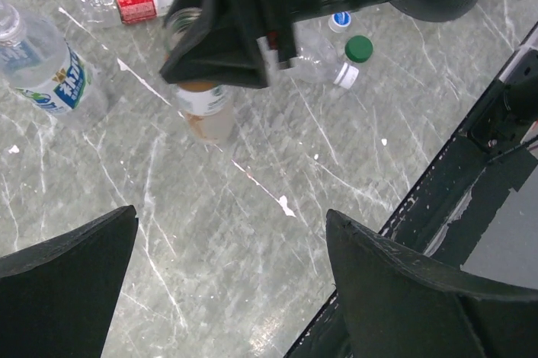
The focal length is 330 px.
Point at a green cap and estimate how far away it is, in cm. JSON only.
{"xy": [360, 45], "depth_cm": 49.3}
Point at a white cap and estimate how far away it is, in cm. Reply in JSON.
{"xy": [348, 72], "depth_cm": 44.7}
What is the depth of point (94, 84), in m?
0.378
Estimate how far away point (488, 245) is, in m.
0.468
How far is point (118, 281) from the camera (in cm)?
13.0
